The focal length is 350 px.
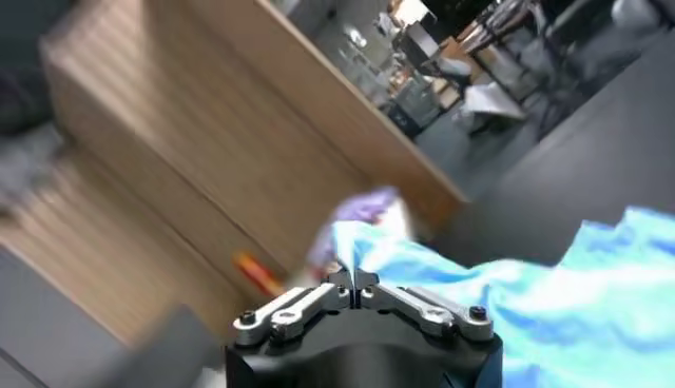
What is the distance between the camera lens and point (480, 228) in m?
0.493

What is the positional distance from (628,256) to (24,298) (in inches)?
151.40

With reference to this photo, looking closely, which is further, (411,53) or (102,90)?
(411,53)

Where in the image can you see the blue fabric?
[527, 311]

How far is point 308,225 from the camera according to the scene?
1.439 meters

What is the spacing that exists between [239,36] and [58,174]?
1141 millimetres

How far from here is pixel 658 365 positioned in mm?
209

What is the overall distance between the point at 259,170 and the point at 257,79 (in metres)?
0.349

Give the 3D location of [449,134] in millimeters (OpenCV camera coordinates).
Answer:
(1467, -797, 4535)

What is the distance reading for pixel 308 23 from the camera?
7.137 meters

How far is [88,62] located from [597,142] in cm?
154.2

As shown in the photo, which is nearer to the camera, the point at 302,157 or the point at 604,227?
the point at 604,227

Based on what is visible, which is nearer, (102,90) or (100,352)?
(102,90)

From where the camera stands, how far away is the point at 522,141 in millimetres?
2612

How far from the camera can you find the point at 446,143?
4.325 meters

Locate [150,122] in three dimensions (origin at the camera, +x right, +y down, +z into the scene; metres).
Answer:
(-0.708, -0.273, 1.298)

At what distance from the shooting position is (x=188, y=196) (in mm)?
1443

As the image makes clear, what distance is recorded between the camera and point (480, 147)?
3266 mm
